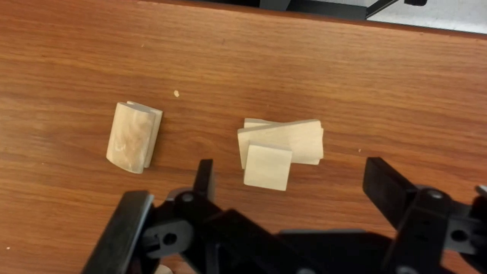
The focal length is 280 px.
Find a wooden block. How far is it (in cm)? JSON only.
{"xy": [268, 166], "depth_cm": 21.7}
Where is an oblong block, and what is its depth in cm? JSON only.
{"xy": [303, 141], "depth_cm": 22.1}
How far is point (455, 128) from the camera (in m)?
0.255
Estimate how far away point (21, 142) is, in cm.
25.4
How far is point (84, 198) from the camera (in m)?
0.262
